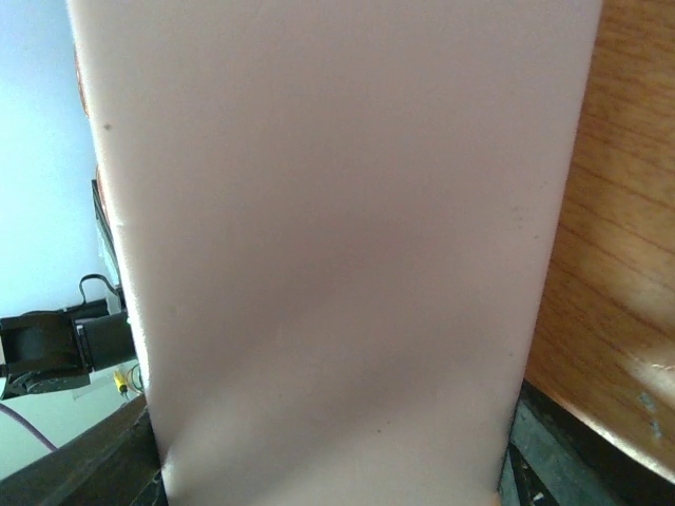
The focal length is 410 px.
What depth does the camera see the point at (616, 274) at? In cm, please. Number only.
8.1

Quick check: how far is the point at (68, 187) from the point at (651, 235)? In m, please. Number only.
0.782

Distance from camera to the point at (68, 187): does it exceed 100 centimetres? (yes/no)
no

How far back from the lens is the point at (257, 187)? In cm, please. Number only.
6.3

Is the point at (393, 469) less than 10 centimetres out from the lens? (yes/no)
yes

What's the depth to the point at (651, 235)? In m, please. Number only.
0.075

